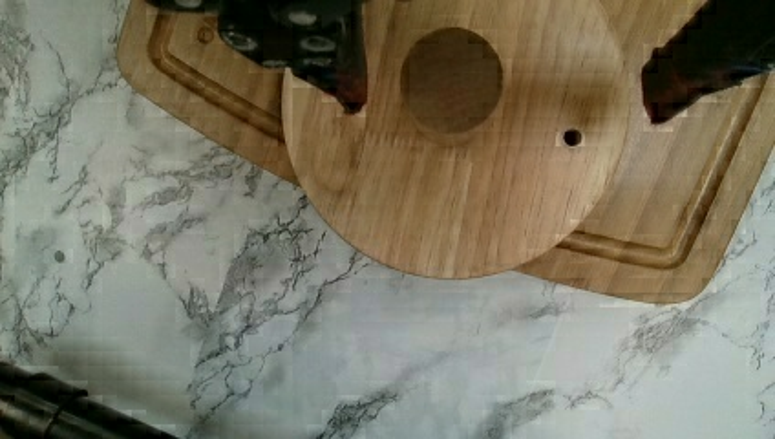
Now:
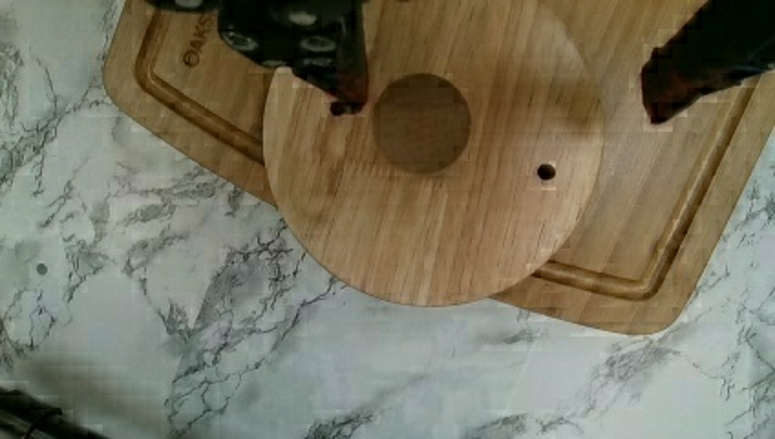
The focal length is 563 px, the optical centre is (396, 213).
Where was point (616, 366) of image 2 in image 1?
[644, 338]
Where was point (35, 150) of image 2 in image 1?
[49, 136]
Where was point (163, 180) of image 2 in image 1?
[180, 162]
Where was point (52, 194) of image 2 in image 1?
[67, 180]
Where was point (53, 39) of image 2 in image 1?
[64, 22]
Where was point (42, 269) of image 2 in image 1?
[60, 257]
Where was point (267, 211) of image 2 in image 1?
[286, 190]
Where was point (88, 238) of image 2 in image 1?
[105, 223]
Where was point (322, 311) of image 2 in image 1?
[344, 291]
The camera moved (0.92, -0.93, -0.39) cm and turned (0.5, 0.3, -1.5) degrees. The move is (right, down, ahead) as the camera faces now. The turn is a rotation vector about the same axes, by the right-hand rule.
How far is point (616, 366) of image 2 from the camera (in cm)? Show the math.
In image 1: (644, 338)
Lens distortion: small
Without the rotation = (644, 338) rotated by (-0.5, -0.3, 1.5) degrees = (638, 349)
Parallax in x = 638 - 616 = 22 px
Pixels from centre = 638 - 396 = 242 px
Depth = (focal length · move right - pixels from centre · move ahead) / parallax = (563 · 0.92 - 242 · (-0.39)) / 22 = (517.96 - (-94.38)) / 22 = 612.34 / 22 = 27.8 cm
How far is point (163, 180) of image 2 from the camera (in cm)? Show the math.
In image 1: (180, 162)
Lens distortion: small
Without the rotation = (180, 162) rotated by (-0.5, -0.3, 1.5) degrees = (178, 161)
Parallax in y = 161 - 180 = -19 px
Pixels from centre = 161 - 213 = -52 px
Depth = (focal length · move down - pixels from centre · move ahead) / parallax = (563 · (-0.93) - (-52) · (-0.39)) / (-19) = (-523.59 - 20.28) / (-19) = -543.87 / (-19) = 28.6 cm
